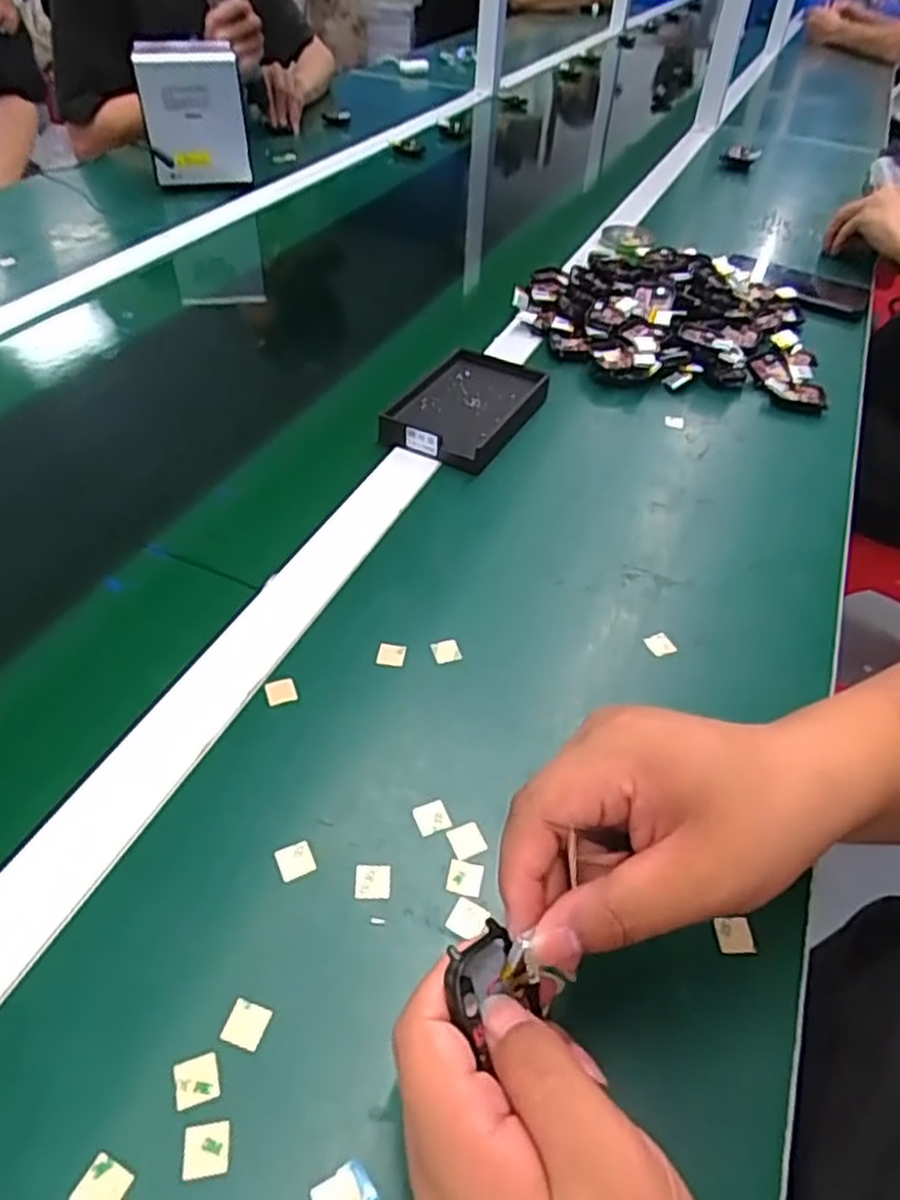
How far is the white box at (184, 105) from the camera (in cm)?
97.7
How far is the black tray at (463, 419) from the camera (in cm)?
61.5
